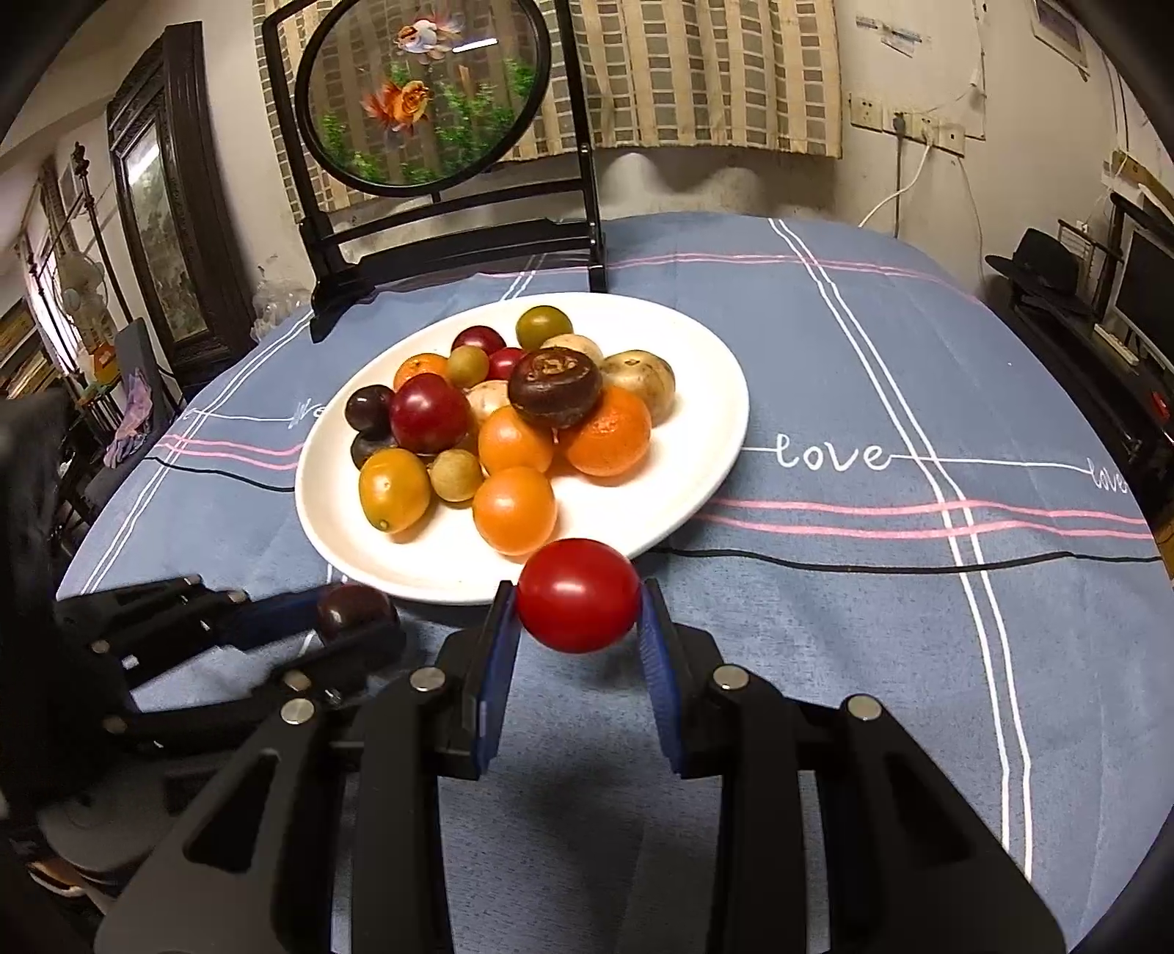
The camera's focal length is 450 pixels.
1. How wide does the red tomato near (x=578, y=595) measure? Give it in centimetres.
3 cm
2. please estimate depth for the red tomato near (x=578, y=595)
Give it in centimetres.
11 cm
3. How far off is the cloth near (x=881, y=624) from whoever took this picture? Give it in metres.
0.15 m
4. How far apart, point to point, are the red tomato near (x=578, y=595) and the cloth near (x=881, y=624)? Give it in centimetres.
13 cm
